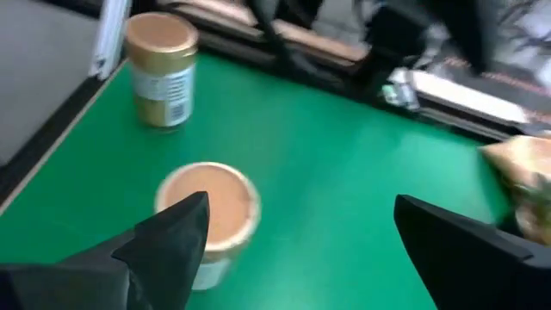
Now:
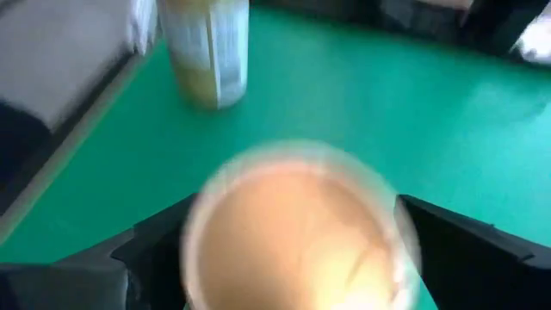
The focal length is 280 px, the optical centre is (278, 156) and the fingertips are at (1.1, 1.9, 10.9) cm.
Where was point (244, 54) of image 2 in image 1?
[190, 97]
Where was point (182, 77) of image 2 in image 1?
[141, 106]
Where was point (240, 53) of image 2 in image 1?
[187, 97]
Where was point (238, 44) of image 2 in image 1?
[185, 91]
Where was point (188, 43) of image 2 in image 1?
[147, 87]
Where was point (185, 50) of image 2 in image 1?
[145, 90]
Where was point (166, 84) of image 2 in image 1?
[125, 108]
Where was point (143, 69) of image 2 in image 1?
[106, 90]
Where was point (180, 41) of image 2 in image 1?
[141, 84]
